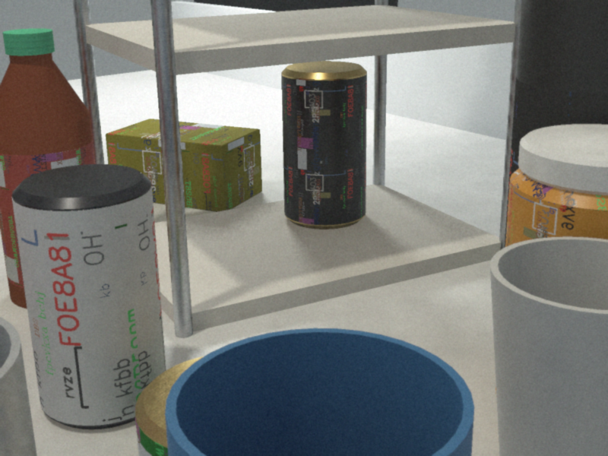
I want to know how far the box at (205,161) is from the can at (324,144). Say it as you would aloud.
fourteen centimetres
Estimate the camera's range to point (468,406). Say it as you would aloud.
twenty-four centimetres
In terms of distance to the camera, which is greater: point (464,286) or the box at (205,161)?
the box at (205,161)
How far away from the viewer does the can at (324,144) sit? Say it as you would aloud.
sixty-four centimetres
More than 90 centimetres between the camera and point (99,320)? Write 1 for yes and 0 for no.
0
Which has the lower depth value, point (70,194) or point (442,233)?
point (70,194)
